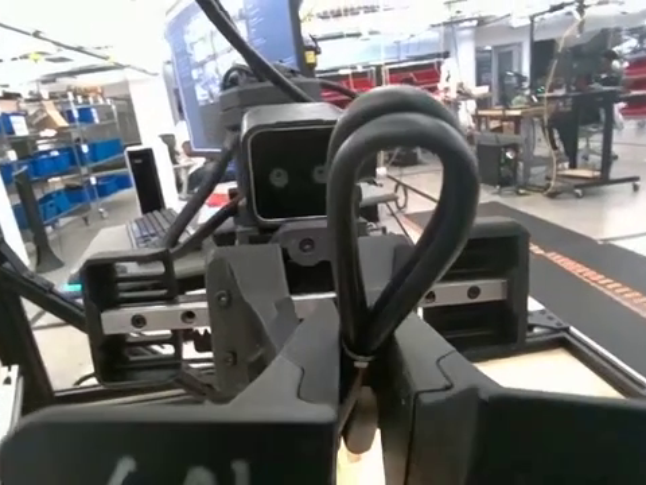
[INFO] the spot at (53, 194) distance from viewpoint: 192 inches.
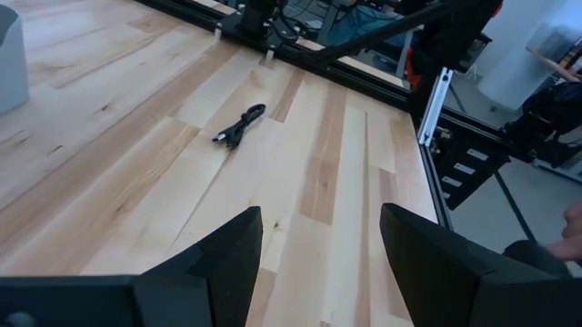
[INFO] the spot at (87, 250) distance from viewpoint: 8 inches.
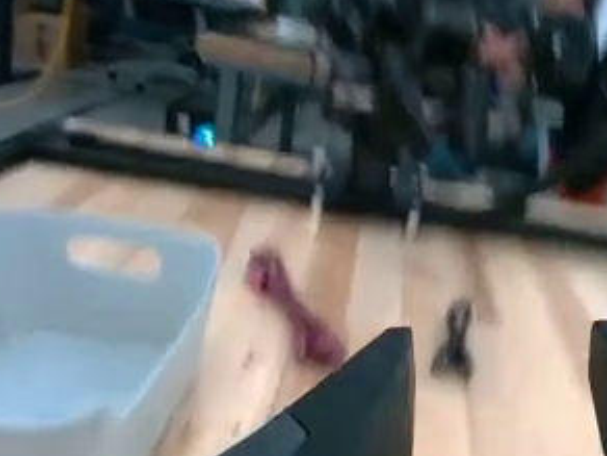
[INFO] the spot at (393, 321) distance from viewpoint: 21 inches.
